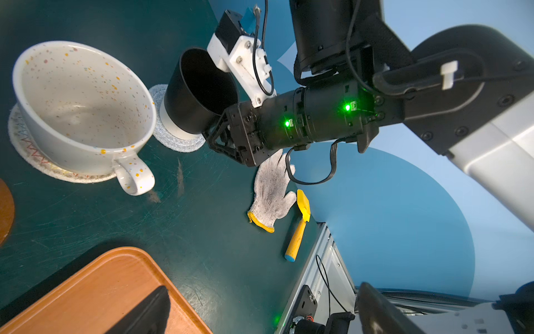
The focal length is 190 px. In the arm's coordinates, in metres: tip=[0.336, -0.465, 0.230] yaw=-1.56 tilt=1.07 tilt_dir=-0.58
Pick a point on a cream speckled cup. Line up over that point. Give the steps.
Cream speckled cup: at (88, 108)
Spot straight below the gripper: (140, 271)
Error right in the image ≈ -0.090 m
Error up in the image ≈ 0.171 m
Image right, in the arm's axes = (cos(yaw), sin(yaw)) = (cos(-1.56), sin(-1.56)) = (0.011, -1.000)
Image up, in the arm's axes = (-sin(yaw), cos(yaw)) = (1.000, 0.011)
Move = error right × image right + error up × image up = -0.090 × (0.011, -1.000) + 0.171 × (1.000, 0.011) = (0.170, 0.092) m
New position = tip + move = (0.336, -0.465) + (0.170, 0.092) = (0.506, -0.373) m
Length of the move = √(0.170² + 0.092²) = 0.193 m
Lined up before moving (within 0.02 m)? 0.193 ≥ 0.02, so no
